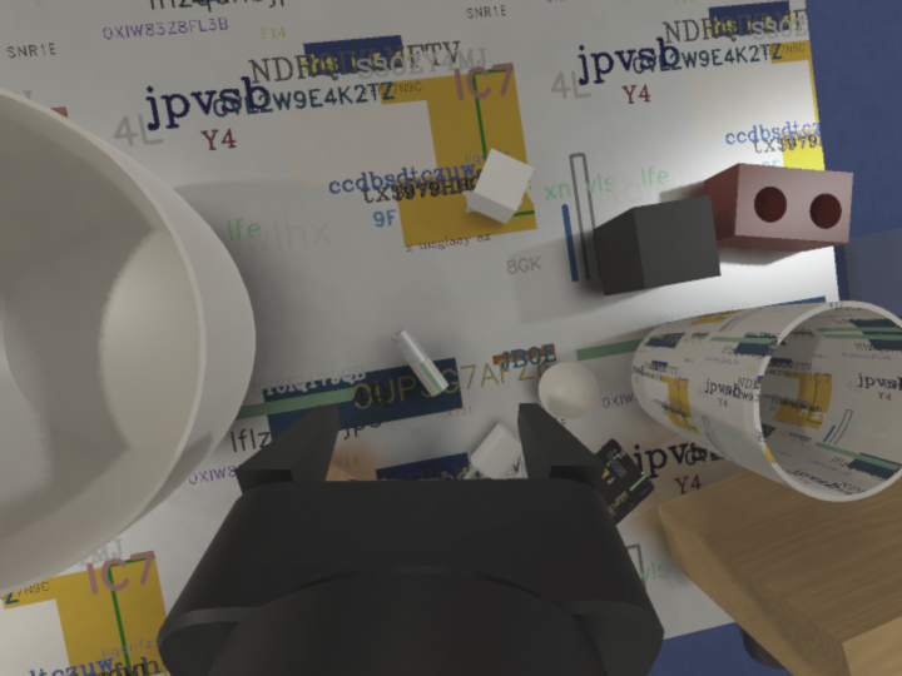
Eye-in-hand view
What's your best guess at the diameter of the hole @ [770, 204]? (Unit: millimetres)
about 25 mm
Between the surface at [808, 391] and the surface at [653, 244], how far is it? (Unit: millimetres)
about 138 mm
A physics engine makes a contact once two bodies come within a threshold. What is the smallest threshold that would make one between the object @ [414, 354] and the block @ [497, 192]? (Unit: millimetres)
about 98 mm
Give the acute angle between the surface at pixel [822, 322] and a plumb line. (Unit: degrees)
about 1°
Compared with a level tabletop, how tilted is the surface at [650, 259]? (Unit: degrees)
about 0°
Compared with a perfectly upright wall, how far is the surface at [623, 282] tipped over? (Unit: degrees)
about 0°
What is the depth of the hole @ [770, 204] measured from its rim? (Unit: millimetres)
about 17 mm
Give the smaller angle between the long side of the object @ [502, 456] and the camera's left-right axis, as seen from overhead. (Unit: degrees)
about 50°
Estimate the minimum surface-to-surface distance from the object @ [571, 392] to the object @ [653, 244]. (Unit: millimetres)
about 57 mm
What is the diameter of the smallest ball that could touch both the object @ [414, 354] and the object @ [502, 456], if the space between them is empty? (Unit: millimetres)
about 47 mm
